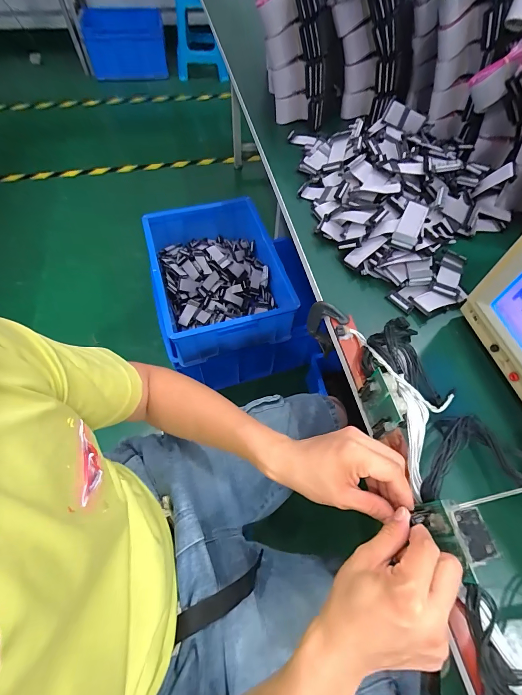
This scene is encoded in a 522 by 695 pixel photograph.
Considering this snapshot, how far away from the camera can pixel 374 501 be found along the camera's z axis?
0.33m

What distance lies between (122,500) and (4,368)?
0.590 ft

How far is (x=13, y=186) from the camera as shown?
202.3 cm

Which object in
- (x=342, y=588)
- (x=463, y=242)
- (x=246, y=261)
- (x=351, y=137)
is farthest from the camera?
(x=246, y=261)

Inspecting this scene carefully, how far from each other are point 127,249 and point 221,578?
1.82 m

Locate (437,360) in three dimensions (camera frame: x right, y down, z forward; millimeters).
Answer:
(249, 18, 467)

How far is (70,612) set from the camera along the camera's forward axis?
0.744 ft

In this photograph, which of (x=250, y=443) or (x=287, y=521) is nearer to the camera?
(x=250, y=443)

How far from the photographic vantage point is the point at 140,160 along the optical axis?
217.8 centimetres

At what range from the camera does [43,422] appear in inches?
10.15

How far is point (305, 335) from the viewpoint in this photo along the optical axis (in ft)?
3.51

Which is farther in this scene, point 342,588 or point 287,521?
point 287,521

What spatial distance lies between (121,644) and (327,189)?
2.277 feet

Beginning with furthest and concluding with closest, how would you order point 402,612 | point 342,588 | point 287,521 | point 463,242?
point 287,521 > point 463,242 > point 342,588 > point 402,612

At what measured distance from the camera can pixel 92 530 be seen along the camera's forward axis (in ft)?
0.89

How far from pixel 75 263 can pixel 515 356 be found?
2.13 meters

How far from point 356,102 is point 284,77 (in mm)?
179

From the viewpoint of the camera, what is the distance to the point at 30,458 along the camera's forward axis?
235mm

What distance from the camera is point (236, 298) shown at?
1059 mm

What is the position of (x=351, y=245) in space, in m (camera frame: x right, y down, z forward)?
(0.148, -0.167, 0.542)

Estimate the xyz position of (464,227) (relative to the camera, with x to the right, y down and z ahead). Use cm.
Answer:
(36.0, -21.3, 58.7)

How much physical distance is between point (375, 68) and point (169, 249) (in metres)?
0.74

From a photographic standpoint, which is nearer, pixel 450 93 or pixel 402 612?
pixel 402 612
